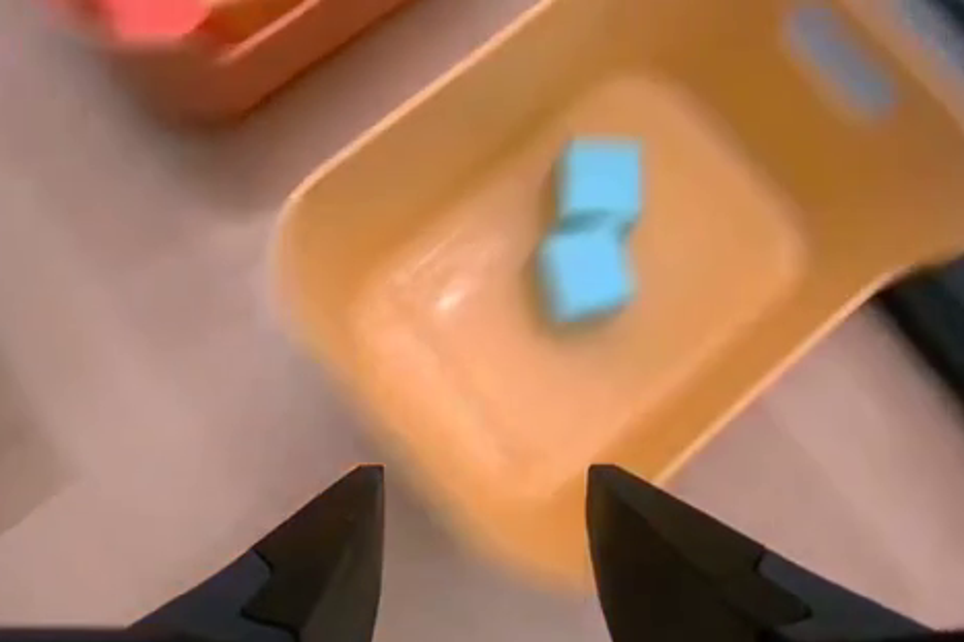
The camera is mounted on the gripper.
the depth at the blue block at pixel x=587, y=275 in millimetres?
241
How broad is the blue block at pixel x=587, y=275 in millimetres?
32
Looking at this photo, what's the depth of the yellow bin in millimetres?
249
